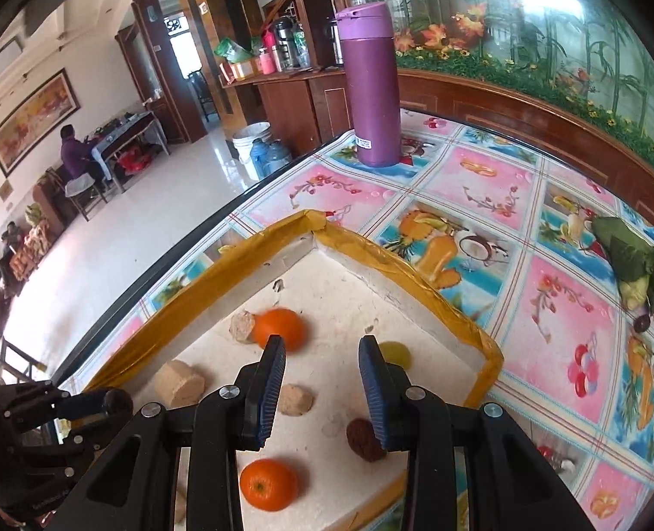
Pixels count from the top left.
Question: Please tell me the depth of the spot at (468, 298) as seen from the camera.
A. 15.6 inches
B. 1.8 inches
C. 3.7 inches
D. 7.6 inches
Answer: D. 7.6 inches

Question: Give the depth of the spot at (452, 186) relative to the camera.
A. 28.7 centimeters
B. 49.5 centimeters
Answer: A. 28.7 centimeters

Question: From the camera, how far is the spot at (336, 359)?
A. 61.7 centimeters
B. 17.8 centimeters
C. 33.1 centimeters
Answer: B. 17.8 centimeters

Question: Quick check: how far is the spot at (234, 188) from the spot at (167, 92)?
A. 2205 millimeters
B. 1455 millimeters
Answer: A. 2205 millimeters

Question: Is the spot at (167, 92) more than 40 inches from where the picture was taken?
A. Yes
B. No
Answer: A. Yes

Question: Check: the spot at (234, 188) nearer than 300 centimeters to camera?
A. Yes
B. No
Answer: A. Yes

